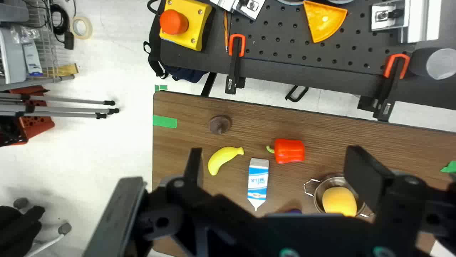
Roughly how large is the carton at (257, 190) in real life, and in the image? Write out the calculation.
Real span ≈ 11.3 cm
Endpoints: (256, 210), (259, 158)
Span in the image = √((259 - 256)² + (210 - 158)²) = 52 px
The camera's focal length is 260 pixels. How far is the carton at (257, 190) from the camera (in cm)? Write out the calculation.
Distance = focal length × real span / span in the image = 260 × 11.3 / 52 = 56.5 cm
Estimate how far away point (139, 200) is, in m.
0.103
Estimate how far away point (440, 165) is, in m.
0.494
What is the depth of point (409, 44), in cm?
42.5
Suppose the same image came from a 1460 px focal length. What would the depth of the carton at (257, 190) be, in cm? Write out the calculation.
Distance = focal length × real span / span in the image = 1460 × 11.3 / 52 = 317.3 cm
